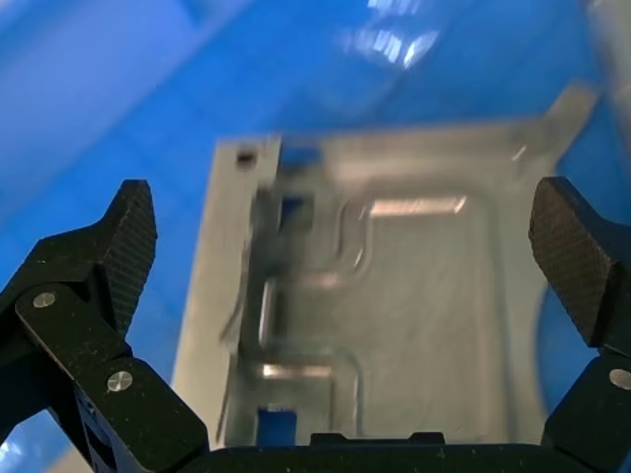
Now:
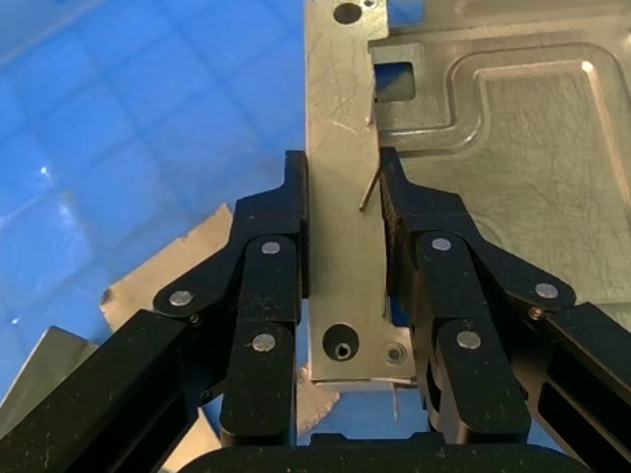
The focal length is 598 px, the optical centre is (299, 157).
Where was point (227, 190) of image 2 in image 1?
hidden
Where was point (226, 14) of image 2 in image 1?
hidden
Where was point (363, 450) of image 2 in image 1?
on the gripper
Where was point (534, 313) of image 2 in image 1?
on the gripper
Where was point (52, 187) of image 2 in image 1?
out of view
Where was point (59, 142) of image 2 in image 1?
out of view
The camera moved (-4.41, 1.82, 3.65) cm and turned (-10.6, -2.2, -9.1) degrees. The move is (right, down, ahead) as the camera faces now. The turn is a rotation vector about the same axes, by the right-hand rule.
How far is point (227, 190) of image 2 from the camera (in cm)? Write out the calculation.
Same point in image 1: hidden, so can't triangulate
Depth ≈ 25.9 cm
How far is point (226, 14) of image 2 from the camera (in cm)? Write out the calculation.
Same point in image 1: hidden, so can't triangulate
Depth ≈ 30.5 cm
